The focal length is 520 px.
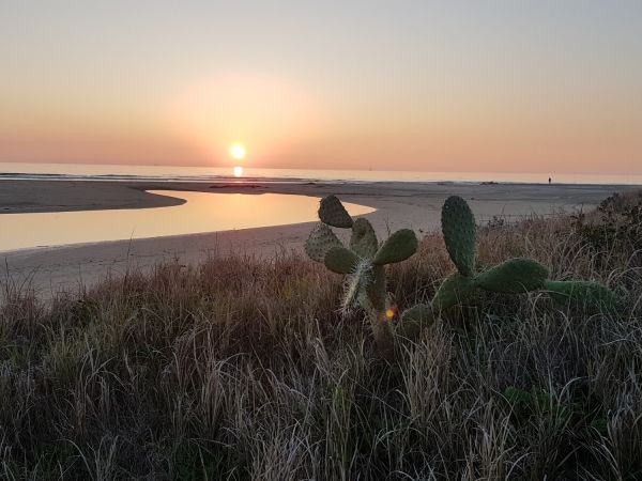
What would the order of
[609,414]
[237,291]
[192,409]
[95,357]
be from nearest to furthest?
[609,414] → [192,409] → [95,357] → [237,291]

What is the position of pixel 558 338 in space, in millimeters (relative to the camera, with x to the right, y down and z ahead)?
(1419, 586, 3060)

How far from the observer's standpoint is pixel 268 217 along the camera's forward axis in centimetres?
2256

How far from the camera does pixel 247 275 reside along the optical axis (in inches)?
233

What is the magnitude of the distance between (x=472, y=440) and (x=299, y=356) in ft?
4.86

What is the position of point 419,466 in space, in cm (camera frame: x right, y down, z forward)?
(43, 98, 222)

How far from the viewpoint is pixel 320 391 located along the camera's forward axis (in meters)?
2.67

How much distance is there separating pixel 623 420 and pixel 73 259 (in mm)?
10788

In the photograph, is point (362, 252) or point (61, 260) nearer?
point (362, 252)

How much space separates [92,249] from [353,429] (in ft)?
36.3

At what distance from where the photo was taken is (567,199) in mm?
34845

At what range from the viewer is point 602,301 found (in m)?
3.29

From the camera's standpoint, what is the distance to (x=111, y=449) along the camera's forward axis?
7.35 feet

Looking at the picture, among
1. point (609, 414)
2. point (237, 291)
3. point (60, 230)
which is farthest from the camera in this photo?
point (60, 230)

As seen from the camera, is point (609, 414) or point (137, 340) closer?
point (609, 414)

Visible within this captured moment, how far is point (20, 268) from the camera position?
384 inches

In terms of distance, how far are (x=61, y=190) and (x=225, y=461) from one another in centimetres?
3480

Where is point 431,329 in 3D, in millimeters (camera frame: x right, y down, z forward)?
(675, 545, 3128)

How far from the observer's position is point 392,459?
2.29 meters

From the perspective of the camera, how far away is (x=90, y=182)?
4391 centimetres

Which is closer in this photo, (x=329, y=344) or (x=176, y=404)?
(x=176, y=404)

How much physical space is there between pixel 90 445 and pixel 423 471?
165cm

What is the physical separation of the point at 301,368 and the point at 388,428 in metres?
0.91
